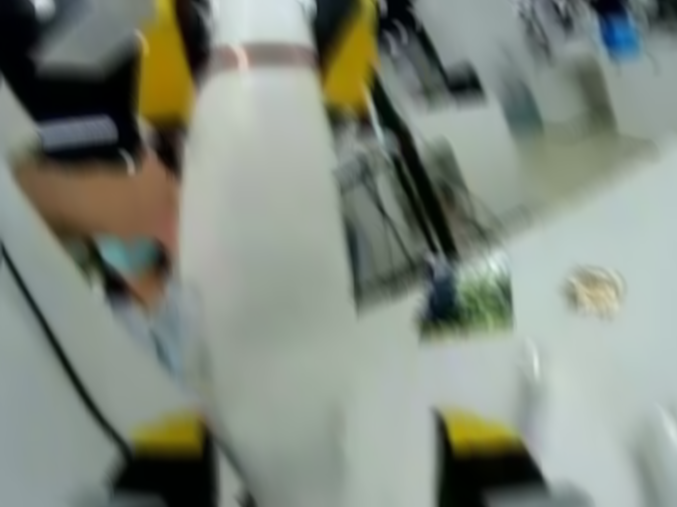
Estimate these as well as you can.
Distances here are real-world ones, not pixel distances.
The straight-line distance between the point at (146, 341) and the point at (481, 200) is 186 cm.
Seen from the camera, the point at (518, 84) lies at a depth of 335 cm.
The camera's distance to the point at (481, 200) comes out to 194 cm.
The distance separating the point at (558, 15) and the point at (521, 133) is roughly 232 cm.
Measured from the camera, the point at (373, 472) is 26 cm away.
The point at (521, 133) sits 355 cm from the camera.
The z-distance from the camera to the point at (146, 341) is 62 cm.
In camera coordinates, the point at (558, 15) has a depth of 347 cm.
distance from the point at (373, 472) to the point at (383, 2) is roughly 569 cm
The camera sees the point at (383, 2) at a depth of 428 cm.
